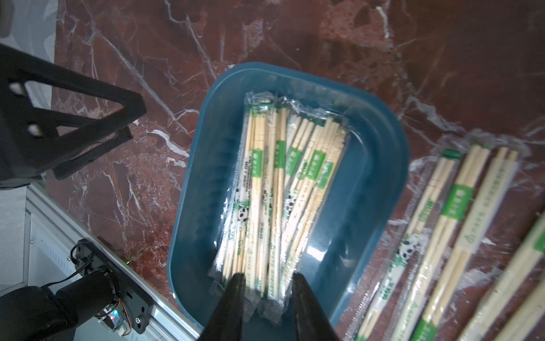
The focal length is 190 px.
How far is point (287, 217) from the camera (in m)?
0.209
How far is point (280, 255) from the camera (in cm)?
21.0
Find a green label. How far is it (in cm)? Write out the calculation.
Pixel: (460, 192)
Opposite edges: (451, 218), (464, 186)
Span in pixels = sqrt((464 - 451)**2 + (218 - 186)**2) = 35 px
Physical span ~ 2.7 cm
Depth = focal length * physical span / span in pixels = 190 * 2.7 / 35 = 14.7 cm
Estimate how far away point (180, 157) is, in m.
0.266
